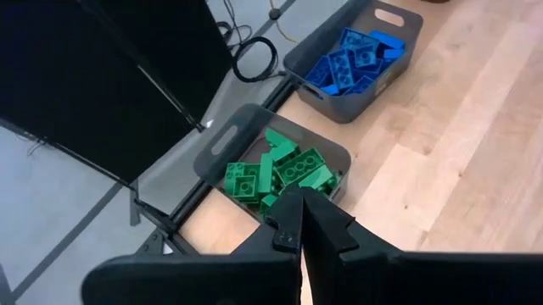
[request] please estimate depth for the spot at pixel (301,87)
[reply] 45.8 cm
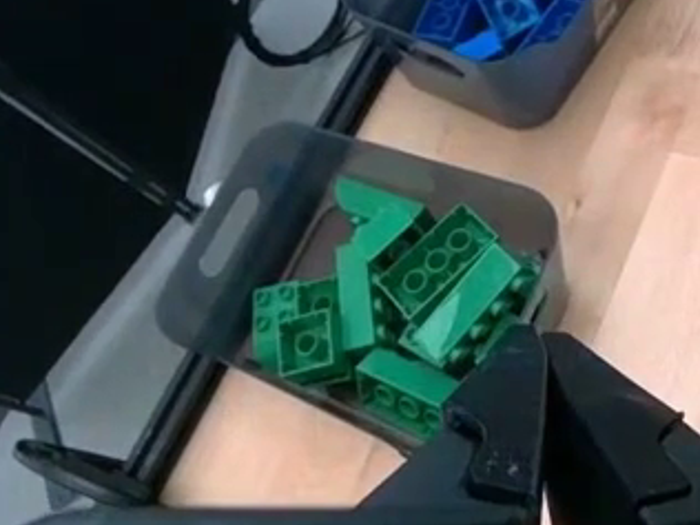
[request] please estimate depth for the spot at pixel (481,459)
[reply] 6.5 cm
